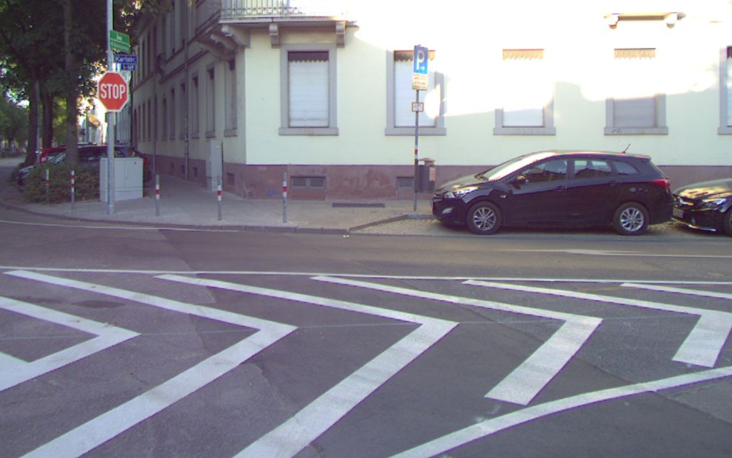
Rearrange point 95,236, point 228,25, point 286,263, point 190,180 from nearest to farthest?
point 286,263 → point 95,236 → point 228,25 → point 190,180

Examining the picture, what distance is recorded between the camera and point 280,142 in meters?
17.7

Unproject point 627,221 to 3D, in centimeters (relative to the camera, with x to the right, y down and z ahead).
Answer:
(468, -17, 1353)

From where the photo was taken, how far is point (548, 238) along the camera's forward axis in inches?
493

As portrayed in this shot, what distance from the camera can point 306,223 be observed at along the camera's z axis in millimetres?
13608

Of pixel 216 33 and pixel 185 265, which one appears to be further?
pixel 216 33

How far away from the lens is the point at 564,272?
890cm

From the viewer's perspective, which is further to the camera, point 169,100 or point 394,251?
point 169,100

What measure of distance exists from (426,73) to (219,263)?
34.1 ft

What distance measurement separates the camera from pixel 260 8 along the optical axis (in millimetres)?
17224

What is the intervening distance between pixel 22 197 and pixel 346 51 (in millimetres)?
9749

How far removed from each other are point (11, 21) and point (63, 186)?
15965 mm

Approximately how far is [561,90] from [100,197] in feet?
39.8

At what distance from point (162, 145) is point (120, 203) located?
15818 mm

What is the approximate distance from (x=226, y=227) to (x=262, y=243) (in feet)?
8.74

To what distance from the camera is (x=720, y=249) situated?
1141cm

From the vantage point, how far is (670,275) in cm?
873

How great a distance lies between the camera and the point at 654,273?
29.4 ft

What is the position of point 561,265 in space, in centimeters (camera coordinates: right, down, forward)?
(243, 41, 937)

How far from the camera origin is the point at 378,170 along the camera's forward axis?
17.8 m

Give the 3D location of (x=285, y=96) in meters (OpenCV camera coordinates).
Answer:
(-2.05, -3.22, 17.54)

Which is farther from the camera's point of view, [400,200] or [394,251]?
[400,200]

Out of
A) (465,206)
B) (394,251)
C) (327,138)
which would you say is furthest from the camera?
(327,138)
